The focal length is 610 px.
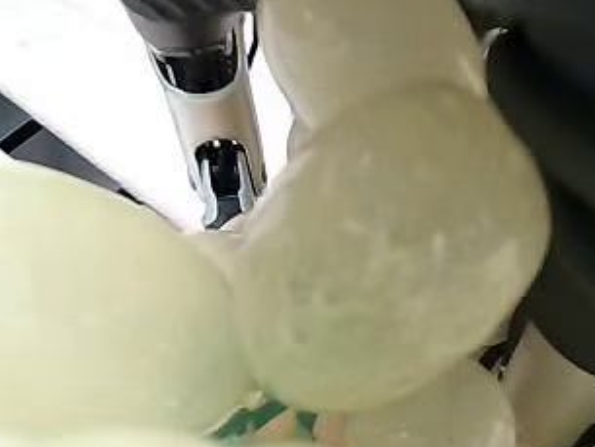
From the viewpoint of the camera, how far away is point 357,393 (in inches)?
2.57

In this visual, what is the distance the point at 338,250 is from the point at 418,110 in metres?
0.015

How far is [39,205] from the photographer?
7.0cm

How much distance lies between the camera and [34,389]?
0.066 metres

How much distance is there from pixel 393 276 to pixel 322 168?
13 mm

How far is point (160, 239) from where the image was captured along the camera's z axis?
7.4 centimetres

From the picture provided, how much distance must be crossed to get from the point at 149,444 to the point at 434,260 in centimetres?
4.6

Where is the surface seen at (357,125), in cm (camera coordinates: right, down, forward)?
(0.6, -0.9, 6.1)

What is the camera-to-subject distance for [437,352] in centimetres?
6.1

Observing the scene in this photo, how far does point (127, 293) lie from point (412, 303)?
0.101 ft

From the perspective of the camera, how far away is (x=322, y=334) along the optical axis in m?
0.063

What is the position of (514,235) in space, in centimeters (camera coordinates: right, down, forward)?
(2.0, 0.1, 5.7)

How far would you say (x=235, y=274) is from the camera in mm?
72

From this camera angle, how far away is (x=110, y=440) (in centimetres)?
7.8

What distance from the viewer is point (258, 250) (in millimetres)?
68

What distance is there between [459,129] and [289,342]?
1.09 inches

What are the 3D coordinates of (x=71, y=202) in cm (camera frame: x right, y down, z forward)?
(-2.4, -0.2, 7.2)
